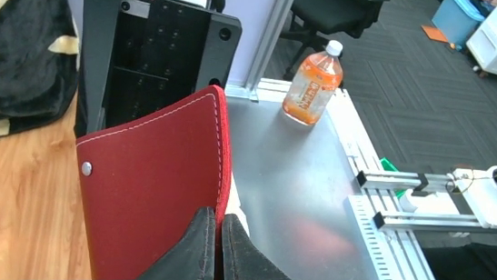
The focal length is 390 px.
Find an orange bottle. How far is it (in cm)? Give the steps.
Position in the image: (318, 78)
Edge pixels: (293, 119), (339, 42)
Size in pixels = sqrt((339 - 293)**2 + (119 - 42)**2) = 90 px
Real size ~ 20.2 cm
Distance = focal length * real size / size in pixels = 390 * 20.2 / 90 = 87.5 cm
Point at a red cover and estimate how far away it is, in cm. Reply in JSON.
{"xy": [157, 158], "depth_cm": 16.5}
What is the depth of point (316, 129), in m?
0.963
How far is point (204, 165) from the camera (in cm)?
14.7
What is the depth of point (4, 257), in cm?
58.1
